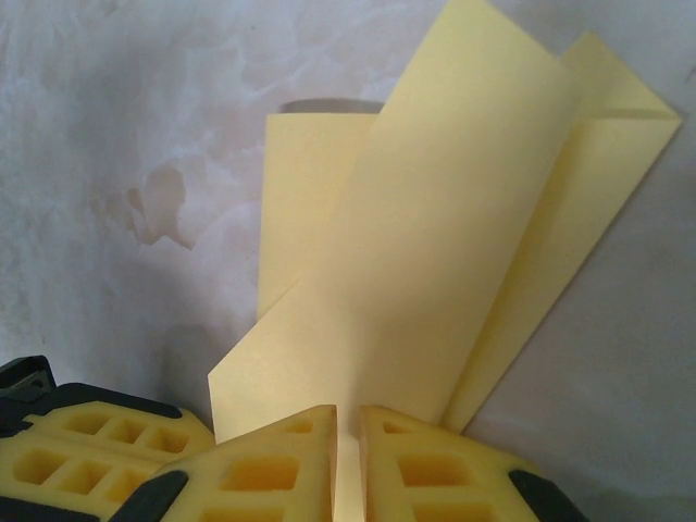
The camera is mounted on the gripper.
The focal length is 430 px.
[INFO] depth at the surface at (421, 187): 77 mm
[INFO] closer: the surface at (485, 49) or the surface at (358, 75): The surface at (485, 49)
[INFO] the surface at (324, 218) vs the surface at (23, 247) farther: The surface at (23, 247)
[INFO] distance from the surface at (421, 187) to the surface at (358, 75): 30 mm
